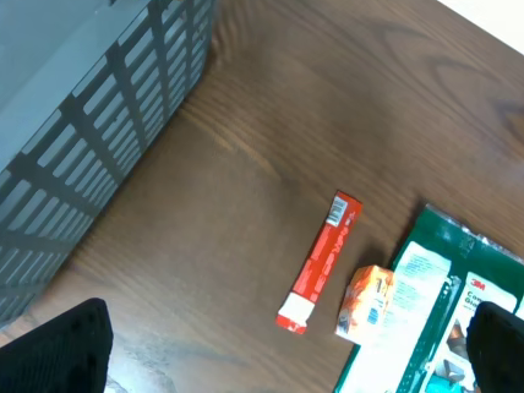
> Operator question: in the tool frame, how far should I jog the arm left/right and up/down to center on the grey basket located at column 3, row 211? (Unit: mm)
Left: 152 mm / down: 32 mm
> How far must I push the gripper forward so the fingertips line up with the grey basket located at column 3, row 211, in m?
0.108 m
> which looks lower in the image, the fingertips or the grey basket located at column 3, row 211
The fingertips
